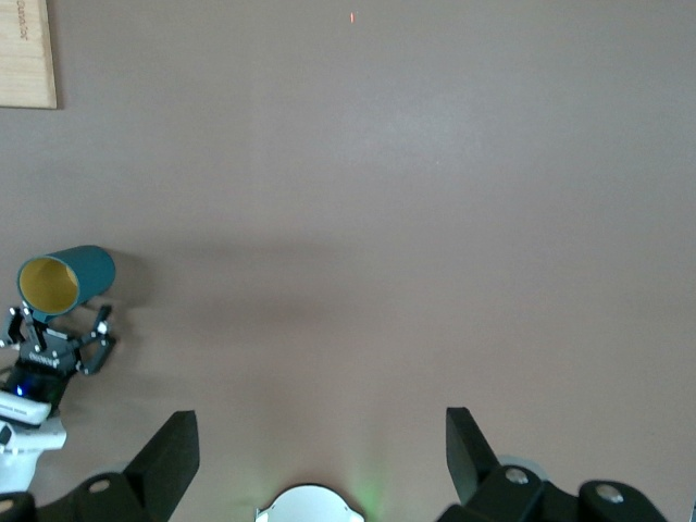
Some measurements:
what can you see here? a teal cup with a yellow inside, another robot gripper, part of a light wooden board, and a white rounded thing at the bottom edge.
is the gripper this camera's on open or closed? it's wide open
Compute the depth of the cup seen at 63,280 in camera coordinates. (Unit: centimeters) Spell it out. Sixty centimetres
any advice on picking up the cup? grip it gently around its sides
